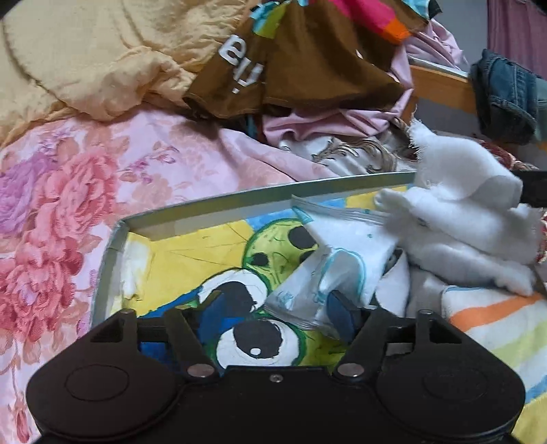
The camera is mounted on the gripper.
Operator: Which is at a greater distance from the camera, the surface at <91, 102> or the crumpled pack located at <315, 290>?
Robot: The surface at <91, 102>.
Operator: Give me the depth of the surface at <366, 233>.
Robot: 15.2 cm.
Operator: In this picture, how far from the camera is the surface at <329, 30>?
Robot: 26.1 cm.
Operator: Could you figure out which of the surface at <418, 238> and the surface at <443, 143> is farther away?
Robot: The surface at <418, 238>.
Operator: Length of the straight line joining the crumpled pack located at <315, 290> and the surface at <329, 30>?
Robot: 33.7 cm.
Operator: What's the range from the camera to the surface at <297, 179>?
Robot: 28.3 cm.
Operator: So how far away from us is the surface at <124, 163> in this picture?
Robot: 29.3 cm.
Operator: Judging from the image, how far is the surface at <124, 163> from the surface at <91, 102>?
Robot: 12.7 cm.
